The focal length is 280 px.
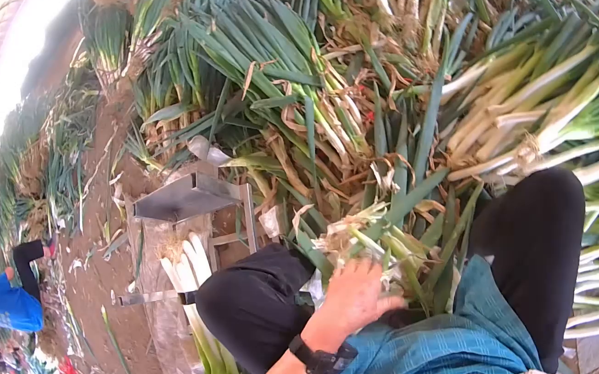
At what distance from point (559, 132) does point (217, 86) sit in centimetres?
113.4

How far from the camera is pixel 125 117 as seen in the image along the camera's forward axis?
58.18 inches

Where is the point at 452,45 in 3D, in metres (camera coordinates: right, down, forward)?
(0.472, -0.487, 0.749)

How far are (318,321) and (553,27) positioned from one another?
94.8 centimetres

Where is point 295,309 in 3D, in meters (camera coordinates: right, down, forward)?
(-0.013, 0.209, 0.453)

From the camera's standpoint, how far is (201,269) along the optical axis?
0.742 m

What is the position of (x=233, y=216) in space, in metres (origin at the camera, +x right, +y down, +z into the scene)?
(-0.241, 0.102, 0.999)

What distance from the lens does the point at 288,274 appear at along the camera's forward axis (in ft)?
1.827

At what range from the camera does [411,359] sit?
0.287m

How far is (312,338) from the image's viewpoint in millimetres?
322

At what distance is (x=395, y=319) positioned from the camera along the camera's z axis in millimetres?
559

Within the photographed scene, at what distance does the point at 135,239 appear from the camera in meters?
1.184

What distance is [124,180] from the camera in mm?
1308

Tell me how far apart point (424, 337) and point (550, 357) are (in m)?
0.209

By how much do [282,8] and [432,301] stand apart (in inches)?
41.97

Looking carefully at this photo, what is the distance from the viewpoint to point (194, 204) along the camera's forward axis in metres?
0.823

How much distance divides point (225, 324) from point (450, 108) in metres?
0.753
